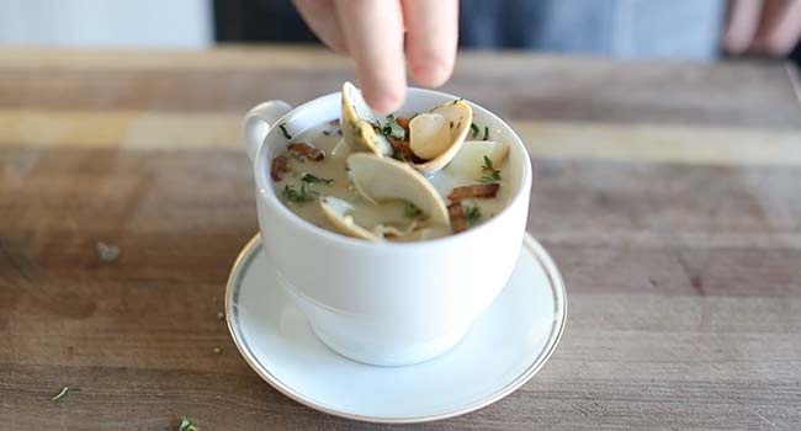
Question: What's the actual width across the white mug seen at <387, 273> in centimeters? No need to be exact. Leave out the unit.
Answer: 10

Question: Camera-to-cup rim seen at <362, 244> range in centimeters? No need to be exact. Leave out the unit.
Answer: 55

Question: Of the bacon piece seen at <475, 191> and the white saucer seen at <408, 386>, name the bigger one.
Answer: white saucer

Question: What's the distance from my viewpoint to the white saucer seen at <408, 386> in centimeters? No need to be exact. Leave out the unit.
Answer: 60

